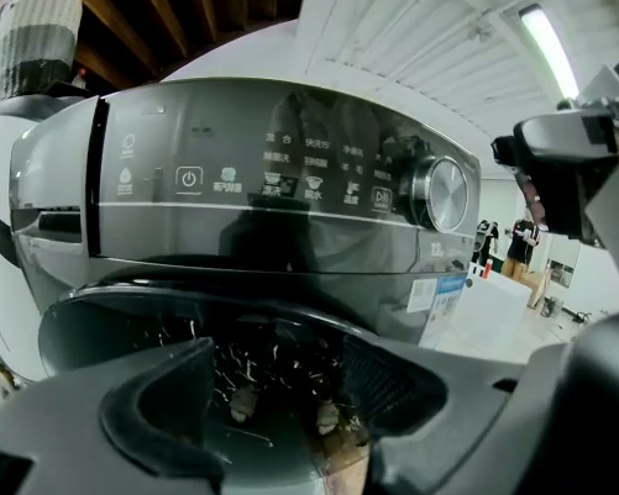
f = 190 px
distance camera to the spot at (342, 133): 128 mm
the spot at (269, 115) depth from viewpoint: 112 mm
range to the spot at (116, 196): 92 mm
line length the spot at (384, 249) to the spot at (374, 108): 119 mm
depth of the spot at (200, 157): 106 mm
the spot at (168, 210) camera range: 107 mm
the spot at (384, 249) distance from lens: 158 mm
